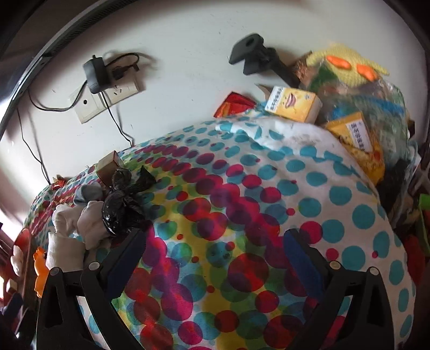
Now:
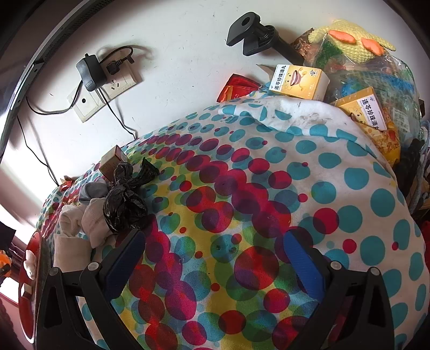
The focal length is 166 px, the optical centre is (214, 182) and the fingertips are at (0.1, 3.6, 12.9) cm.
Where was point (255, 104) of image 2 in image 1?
[251, 123]
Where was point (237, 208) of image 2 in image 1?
[231, 218]
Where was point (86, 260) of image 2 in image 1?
[79, 261]
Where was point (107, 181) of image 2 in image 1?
[102, 185]
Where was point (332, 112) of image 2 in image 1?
[321, 135]
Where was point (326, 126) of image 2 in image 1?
[315, 147]
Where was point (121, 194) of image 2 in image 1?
[121, 199]
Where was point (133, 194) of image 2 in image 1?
[132, 200]
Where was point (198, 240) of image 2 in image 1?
[194, 246]
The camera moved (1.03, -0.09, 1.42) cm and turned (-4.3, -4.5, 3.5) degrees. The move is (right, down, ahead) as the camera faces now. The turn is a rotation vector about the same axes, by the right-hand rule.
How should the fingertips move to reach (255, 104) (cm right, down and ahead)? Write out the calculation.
Same point in image 1: (251, 123)
Lens distortion: too large to triangulate
Depth by eye ≈ 20.4 cm
Right of the camera ≈ 5.6 cm
Down from the camera ≈ -10.7 cm
Offset = (right, down, depth) − fingertips = (5.6, -10.7, 20.4) − (0.1, 3.6, 12.9) = (5.5, -14.3, 7.5) cm
Is that point where the fingertips would close? no
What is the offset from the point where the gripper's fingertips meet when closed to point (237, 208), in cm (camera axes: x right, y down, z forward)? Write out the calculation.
Same point in image 1: (231, 218)
Lens distortion: small
Corrected for the turn = (231, 218) rotated by (4.3, 4.5, -3.5) degrees = (246, 204)
Shift in x = 246 − 237 = 9 px, too small to triangulate
Depth by eye ≈ 14.8 cm
Right of the camera = (x − centre x) × depth ÷ focal length = (237 − 214) × 14.8 ÷ 166 = 2.1 cm
Down from the camera = (y − centre y) × depth ÷ focal length = (208 − 182) × 14.8 ÷ 166 = 2.3 cm
Offset = (right, down, depth) − fingertips = (2.1, 2.3, 14.8) − (0.1, 3.6, 12.9) = (2.0, -1.3, 1.9) cm
Is that point where the fingertips would close? no
